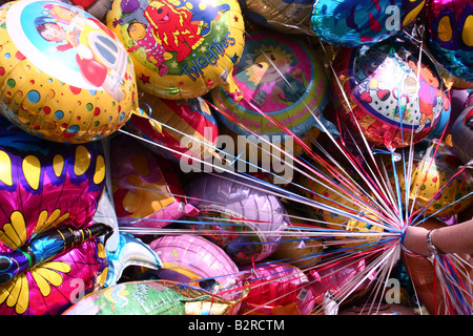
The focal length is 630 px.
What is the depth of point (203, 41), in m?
1.934
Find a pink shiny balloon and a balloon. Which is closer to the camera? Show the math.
Pink shiny balloon: at (198, 264), depth: about 214.3 cm
Balloon: at (150, 301), depth: about 180.7 cm
Comparison: 180.7 < 214.3
Closer to the camera: balloon
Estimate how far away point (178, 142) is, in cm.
213.1
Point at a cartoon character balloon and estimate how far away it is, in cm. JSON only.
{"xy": [275, 88], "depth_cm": 221.1}
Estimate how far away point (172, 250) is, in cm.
216.8
